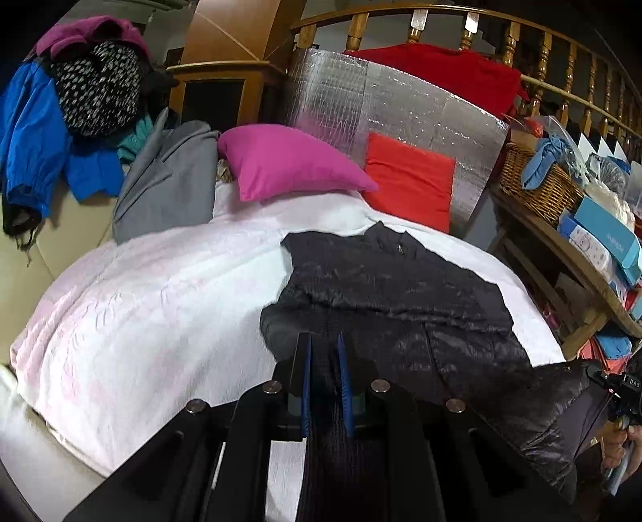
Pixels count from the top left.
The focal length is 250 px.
> Is the dark quilted puffer jacket @ (393, 289) less than 30 inches away from where the picture was taken? Return a boolean.
True
> quick q: the point at (354, 104) farther from cam than the pink pillow @ (289, 164)? Return a boolean.
True
> Where along the depth axis is the white bedspread @ (140, 301), counting from the camera?
Depth: 12 inches.
> Figure out the depth difference between the point at (229, 225) and the closer point at (361, 385)
That's about 19 inches.
> The point at (356, 368) is how far from the camera?
4 inches or so.
> Give the depth of the point at (134, 284) relative to the camera.
The camera is 13 inches from the point at (134, 284).
> I'd like the distance from the camera to the point at (371, 399).
3 inches from the camera.
